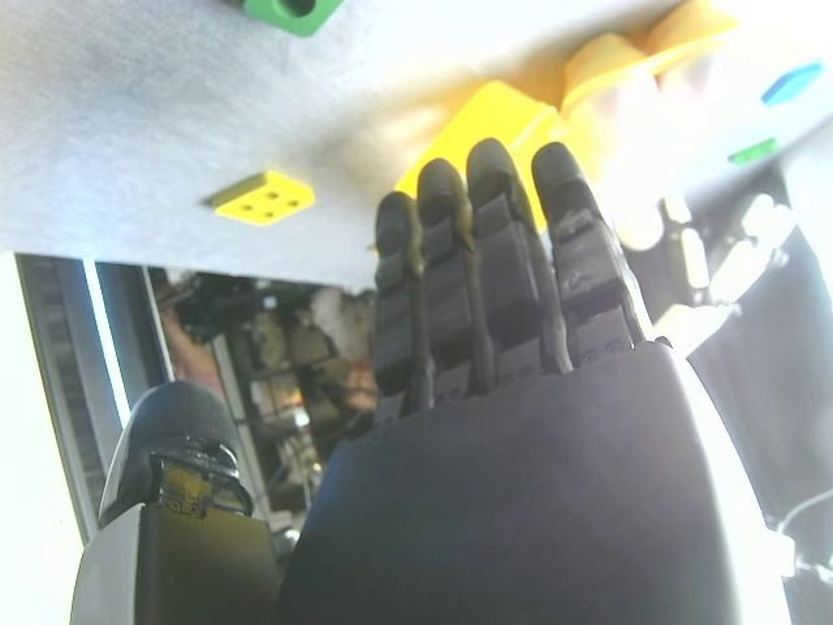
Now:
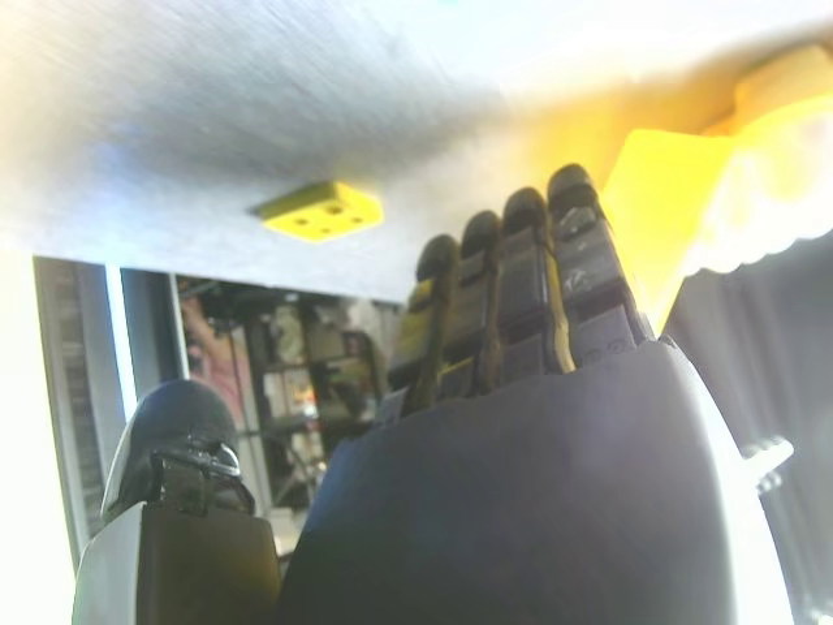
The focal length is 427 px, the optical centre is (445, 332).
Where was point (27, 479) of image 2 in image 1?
[35, 464]
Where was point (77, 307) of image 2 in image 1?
[62, 311]
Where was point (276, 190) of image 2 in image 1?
[221, 182]
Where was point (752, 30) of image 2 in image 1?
[553, 27]
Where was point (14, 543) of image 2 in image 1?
[29, 520]
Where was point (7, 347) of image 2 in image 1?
[4, 350]
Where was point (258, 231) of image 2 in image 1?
[213, 219]
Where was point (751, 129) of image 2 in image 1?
[570, 101]
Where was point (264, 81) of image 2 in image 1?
[196, 98]
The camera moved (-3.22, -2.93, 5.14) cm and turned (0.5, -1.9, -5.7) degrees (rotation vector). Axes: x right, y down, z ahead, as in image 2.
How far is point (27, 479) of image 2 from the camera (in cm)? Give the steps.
Match in image 1: (35, 464)
Lens distortion: too large to triangulate
Depth by eye ≈ 30.6 cm
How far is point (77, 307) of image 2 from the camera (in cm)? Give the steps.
Match in image 1: (62, 311)
Lens distortion: small
With the camera's turn undone = (62, 311) rotated by (-0.5, 1.9, 5.7) degrees = (91, 279)
Shift in y = 279 − 307 = -28 px
Pixels from centre = 279 − 332 = -53 px
Depth = (focal length × move down − pixels from centre × move ahead) / shift = (427 × (-2.93) − (-53) × 5.14) / (-28) = (-1251.11 − (-272.42)) / (-28) = -978.69 / (-28) = 35.0 cm
